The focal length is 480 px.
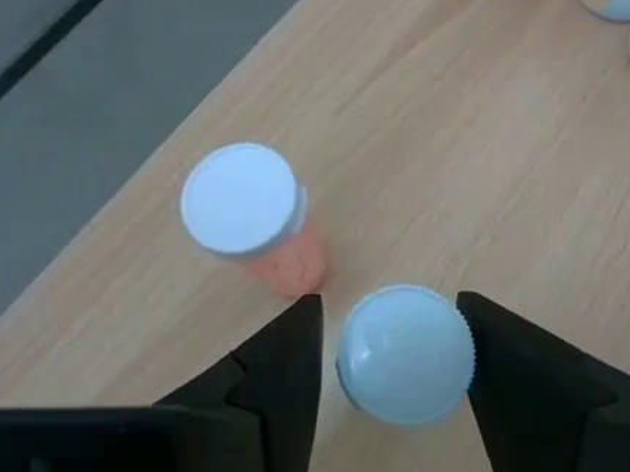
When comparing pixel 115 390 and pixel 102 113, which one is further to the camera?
pixel 102 113

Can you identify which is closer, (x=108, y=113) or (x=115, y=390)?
(x=115, y=390)

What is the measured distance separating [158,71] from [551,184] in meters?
1.327

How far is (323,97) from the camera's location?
0.181 metres

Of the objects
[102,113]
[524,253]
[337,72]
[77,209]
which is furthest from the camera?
[102,113]

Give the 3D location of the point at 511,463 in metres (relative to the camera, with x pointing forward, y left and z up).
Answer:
(0.077, -0.033, -0.038)

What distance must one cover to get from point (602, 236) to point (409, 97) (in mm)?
82

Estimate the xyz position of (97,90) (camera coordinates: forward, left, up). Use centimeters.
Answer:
(132.0, 58.6, 39.5)

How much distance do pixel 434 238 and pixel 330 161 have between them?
47 mm

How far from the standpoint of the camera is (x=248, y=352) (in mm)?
77

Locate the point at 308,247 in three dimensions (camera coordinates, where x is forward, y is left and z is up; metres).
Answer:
(0.129, 0.002, -0.003)

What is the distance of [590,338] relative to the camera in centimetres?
13.9

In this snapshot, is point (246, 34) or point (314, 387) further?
point (246, 34)

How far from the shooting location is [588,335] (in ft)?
0.457

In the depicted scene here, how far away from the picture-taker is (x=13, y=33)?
1.443m

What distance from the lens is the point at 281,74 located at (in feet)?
0.614

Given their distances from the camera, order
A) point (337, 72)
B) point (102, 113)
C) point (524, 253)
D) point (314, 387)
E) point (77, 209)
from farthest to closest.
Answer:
point (102, 113), point (77, 209), point (337, 72), point (524, 253), point (314, 387)

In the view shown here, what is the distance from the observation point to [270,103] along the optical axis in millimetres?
184

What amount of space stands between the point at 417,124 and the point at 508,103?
34mm

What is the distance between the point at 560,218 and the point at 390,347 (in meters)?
0.100

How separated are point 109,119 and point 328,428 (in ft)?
4.355

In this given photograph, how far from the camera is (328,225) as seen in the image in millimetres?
164

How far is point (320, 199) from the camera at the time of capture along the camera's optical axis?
16.8 centimetres
